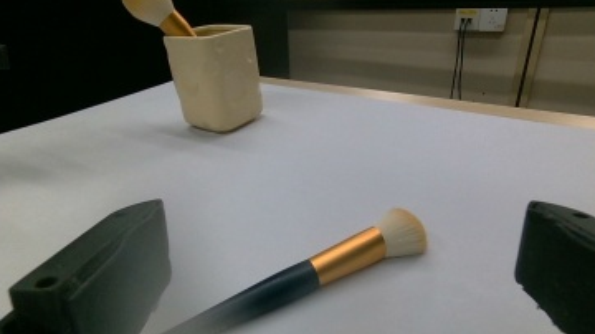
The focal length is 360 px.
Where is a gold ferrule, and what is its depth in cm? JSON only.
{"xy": [359, 252], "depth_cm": 20.9}
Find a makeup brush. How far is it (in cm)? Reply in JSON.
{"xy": [392, 240], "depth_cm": 21.5}
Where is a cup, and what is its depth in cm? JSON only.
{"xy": [212, 60], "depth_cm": 37.6}
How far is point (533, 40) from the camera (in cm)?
125.0
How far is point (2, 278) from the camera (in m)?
0.237
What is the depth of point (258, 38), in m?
1.309
